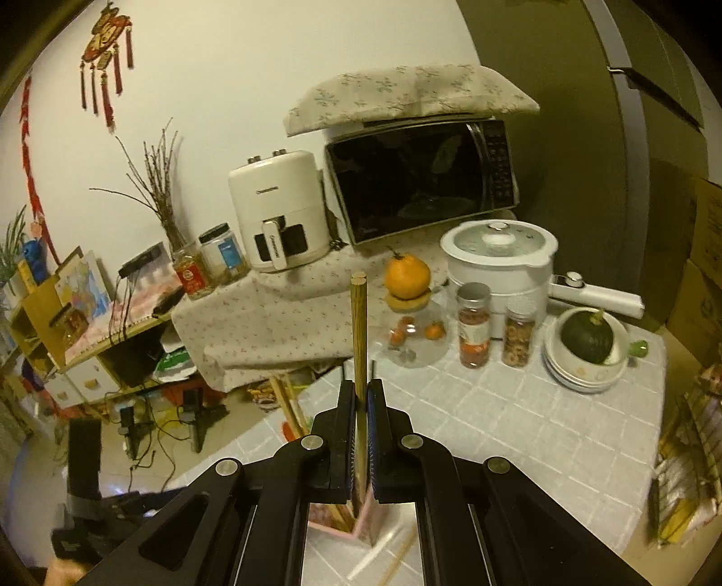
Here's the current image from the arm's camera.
Measured from the camera, the spot at 490,162 is 54.4 centimetres away.
Out of the spot at 409,242 and the spot at 416,454, the one further from the camera is the spot at 409,242.
The distance from the camera to the spot at 338,416 comes out to 9.3 centimetres.
A straight line from the spot at 565,191 to the spot at 465,428 would be 68.9 centimetres long.
